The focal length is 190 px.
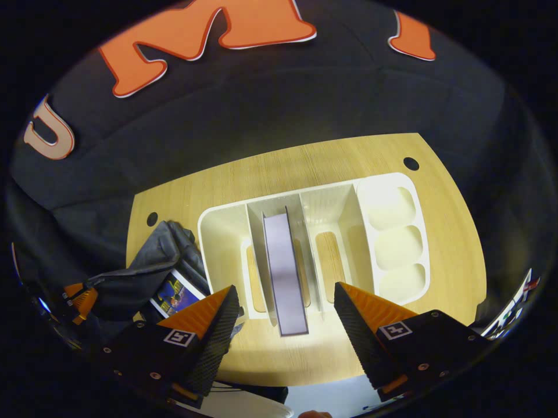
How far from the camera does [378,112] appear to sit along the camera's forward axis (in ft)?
1.269

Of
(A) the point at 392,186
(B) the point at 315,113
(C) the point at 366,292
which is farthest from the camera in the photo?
(B) the point at 315,113

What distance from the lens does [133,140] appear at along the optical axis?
316 millimetres

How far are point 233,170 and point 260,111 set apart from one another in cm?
23.9

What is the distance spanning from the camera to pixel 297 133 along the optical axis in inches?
18.55

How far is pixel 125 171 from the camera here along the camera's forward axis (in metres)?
0.392

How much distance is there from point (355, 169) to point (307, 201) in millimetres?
270

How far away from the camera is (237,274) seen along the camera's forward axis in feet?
1.220

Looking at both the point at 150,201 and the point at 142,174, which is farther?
the point at 150,201

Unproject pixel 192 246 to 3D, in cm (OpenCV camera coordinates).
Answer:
(-22.4, 10.9, 43.7)

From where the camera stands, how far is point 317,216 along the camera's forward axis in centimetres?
36.8

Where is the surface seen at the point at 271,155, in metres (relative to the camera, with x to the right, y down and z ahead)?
(-0.022, -0.188, 0.552)

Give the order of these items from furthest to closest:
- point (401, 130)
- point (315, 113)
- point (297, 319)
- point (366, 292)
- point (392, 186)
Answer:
point (401, 130) → point (315, 113) → point (392, 186) → point (297, 319) → point (366, 292)

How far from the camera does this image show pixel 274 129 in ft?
1.451

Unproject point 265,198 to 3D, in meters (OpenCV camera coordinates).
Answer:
(-0.021, -0.018, 0.280)

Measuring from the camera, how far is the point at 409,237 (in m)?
0.240

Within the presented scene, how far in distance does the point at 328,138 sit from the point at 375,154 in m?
0.156

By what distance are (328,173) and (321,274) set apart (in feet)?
0.980

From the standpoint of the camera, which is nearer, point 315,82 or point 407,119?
point 315,82

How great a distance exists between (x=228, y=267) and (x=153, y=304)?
28.3cm

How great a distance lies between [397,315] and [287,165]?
19.85 inches

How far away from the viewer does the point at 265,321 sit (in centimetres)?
34.9

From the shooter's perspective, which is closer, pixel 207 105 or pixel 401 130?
pixel 207 105
